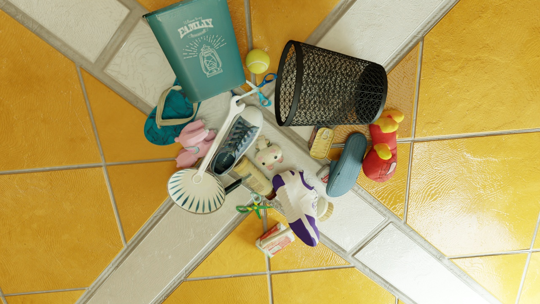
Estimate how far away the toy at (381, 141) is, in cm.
113.0
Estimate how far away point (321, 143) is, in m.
1.114
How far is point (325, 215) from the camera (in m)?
1.210
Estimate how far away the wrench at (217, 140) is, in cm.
107.9
